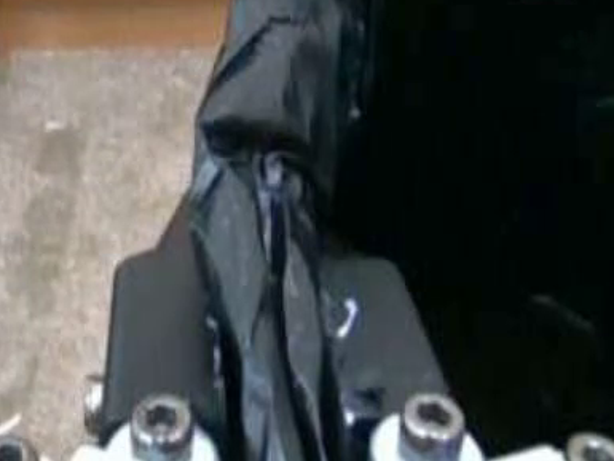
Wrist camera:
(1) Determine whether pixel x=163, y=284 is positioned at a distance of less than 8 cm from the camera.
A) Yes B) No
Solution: B)
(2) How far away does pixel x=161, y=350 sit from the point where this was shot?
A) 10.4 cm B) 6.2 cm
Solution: A)
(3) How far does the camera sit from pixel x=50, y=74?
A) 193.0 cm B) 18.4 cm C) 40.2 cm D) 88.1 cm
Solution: D)
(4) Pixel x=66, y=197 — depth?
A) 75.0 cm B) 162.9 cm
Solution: A)
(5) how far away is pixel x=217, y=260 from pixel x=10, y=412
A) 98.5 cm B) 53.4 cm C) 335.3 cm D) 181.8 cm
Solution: B)
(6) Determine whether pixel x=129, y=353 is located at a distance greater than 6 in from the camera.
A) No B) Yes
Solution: A)
